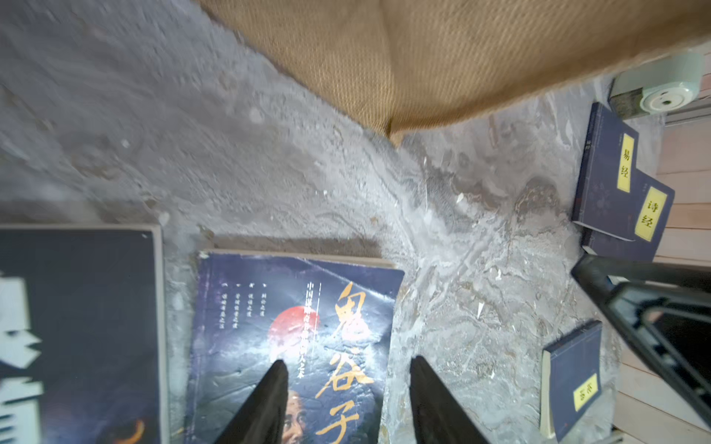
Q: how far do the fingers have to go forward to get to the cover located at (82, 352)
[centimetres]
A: Close to 2.5 cm.
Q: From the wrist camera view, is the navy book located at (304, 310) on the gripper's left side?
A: Yes.
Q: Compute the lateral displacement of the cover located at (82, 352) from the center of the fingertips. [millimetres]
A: 138 mm to the left or so.
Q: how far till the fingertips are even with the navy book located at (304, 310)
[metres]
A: Around 0.073 m forward.
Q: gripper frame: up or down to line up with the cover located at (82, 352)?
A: In the gripper's own frame, pointing straight at the cover located at (82, 352) requires the gripper to move down.
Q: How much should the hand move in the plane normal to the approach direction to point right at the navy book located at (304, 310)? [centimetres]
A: It's 3.2 cm to the left and 4.4 cm down in the gripper's frame.
